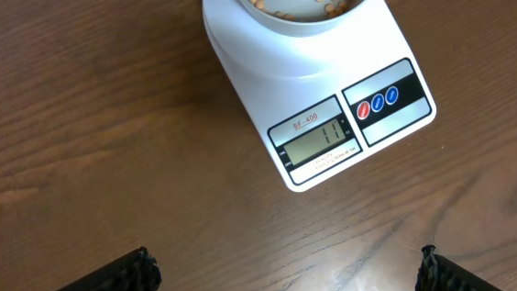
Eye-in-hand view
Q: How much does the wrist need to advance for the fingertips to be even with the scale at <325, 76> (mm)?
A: 190mm
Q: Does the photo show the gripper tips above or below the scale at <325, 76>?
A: below
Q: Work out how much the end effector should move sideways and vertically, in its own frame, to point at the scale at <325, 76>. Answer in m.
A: 0.030m to the right, 0.029m up
